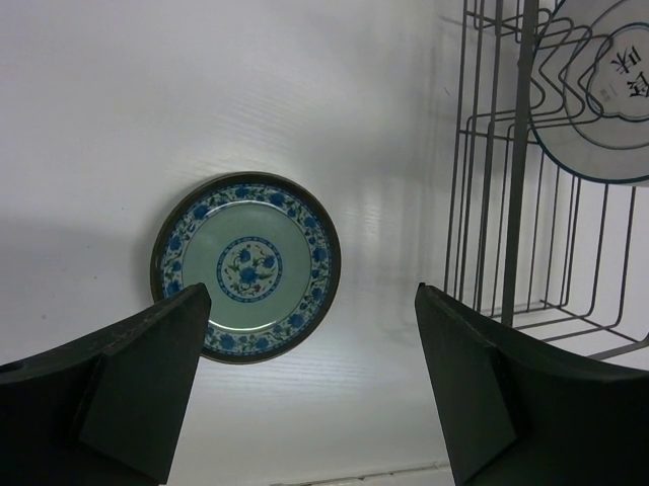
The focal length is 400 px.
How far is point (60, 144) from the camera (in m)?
0.253
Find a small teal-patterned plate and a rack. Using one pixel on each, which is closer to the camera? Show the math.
Small teal-patterned plate: pixel (248, 235), depth ≈ 31.5 cm
Rack: pixel (539, 243), depth ≈ 47.9 cm
Compare the depths: 31.5 < 47.9
Closer: small teal-patterned plate
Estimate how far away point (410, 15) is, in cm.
36.1
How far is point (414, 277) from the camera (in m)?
0.400
